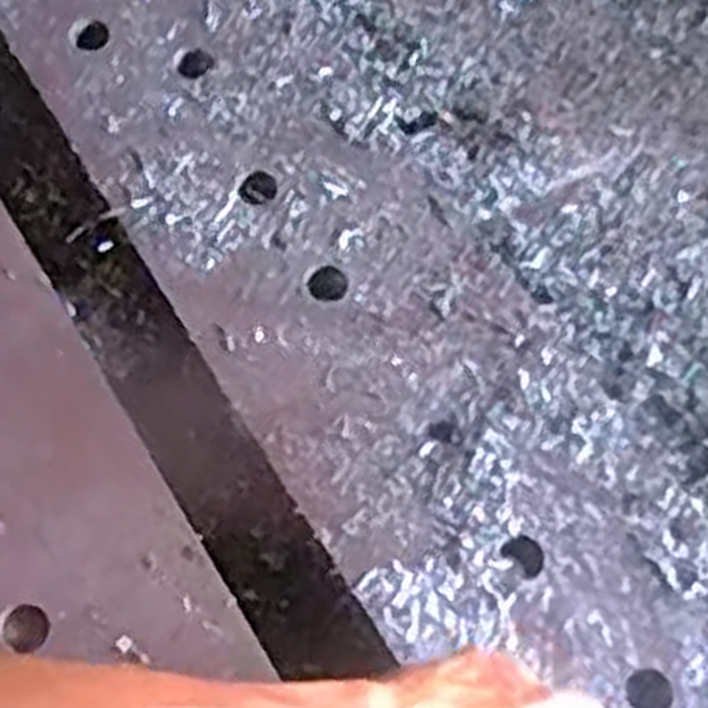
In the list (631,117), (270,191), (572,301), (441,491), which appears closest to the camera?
(441,491)

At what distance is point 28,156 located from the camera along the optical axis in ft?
2.723

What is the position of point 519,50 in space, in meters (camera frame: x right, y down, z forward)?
(0.126, -0.235, 0.965)

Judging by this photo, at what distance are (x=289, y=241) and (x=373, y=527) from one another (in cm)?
18.9

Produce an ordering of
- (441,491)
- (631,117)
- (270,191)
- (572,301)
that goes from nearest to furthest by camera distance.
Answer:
(441,491) → (270,191) → (572,301) → (631,117)

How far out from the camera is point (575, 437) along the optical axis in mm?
735

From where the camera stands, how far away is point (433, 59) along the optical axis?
0.943 metres

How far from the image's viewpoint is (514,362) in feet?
2.449

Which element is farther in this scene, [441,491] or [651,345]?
[651,345]

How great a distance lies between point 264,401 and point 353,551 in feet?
0.333

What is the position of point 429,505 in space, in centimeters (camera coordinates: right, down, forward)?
(4.2, 8.6, 70.5)

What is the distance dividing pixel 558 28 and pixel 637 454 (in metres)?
0.397

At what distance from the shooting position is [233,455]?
0.759 m

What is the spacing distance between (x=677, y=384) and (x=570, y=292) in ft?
0.304

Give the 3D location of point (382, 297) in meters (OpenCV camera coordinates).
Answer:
(0.017, -0.035, 0.758)

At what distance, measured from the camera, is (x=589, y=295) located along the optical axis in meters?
0.868

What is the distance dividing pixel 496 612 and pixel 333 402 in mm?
149

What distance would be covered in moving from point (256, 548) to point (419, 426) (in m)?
0.127

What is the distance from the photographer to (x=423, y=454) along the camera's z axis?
719 millimetres

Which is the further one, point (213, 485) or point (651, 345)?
point (651, 345)

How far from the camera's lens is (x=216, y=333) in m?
0.733

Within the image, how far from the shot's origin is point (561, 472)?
72.6 cm

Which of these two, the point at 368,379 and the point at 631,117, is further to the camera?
the point at 631,117
